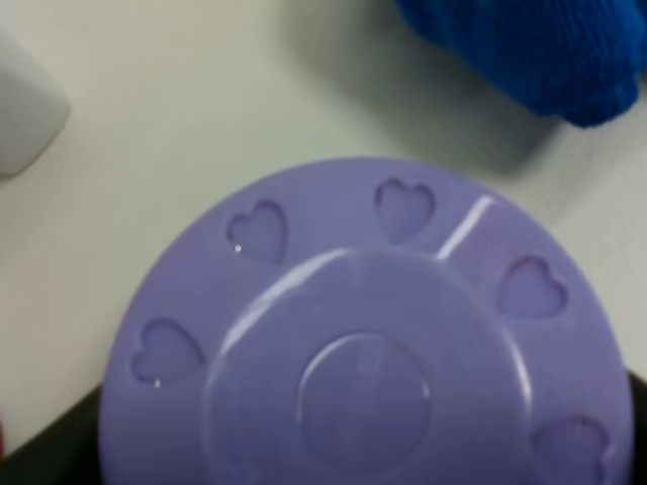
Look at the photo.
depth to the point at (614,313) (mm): 128
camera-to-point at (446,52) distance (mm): 156
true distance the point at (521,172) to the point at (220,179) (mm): 72
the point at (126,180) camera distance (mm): 157
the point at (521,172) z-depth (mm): 142
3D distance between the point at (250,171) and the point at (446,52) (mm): 58
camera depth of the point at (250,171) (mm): 153
